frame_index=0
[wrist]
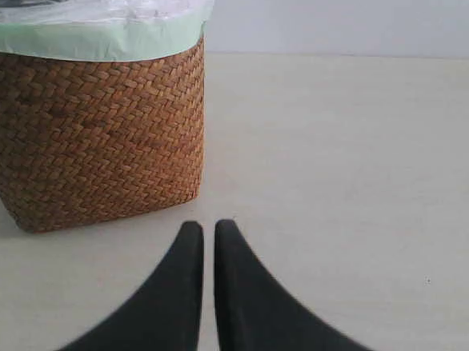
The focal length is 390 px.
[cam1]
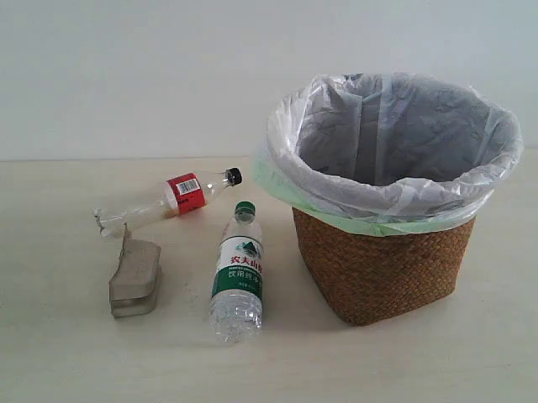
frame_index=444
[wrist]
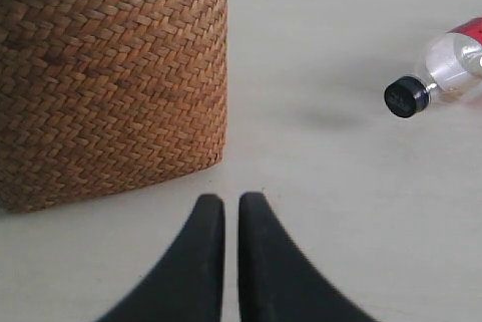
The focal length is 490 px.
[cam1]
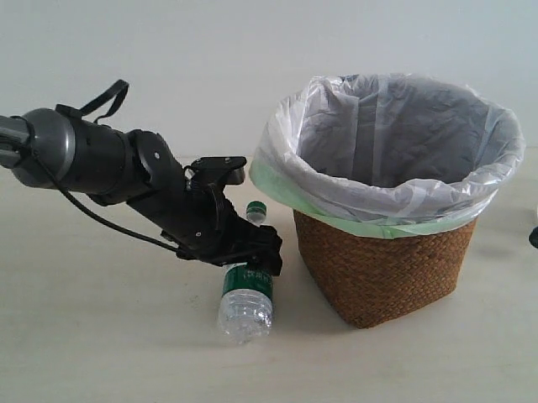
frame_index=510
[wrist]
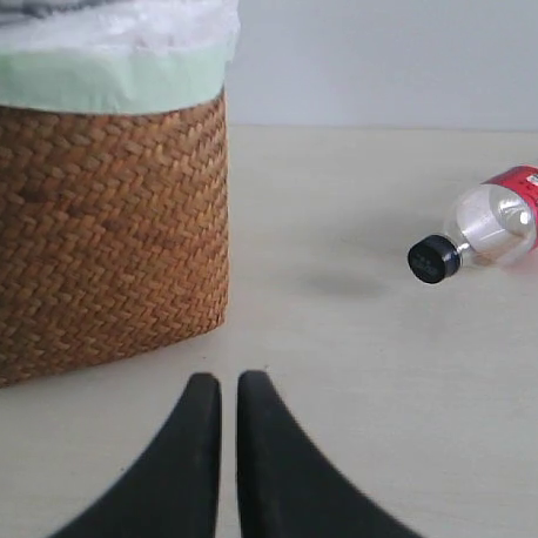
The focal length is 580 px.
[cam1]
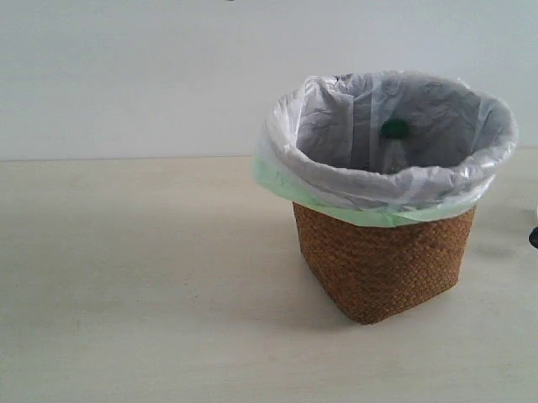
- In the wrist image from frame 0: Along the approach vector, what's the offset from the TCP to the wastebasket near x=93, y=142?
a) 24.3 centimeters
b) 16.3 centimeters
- b
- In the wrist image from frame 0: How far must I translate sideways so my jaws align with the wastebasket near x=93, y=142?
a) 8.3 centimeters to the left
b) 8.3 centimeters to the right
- a
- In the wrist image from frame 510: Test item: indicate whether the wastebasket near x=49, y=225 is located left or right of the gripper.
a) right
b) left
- b
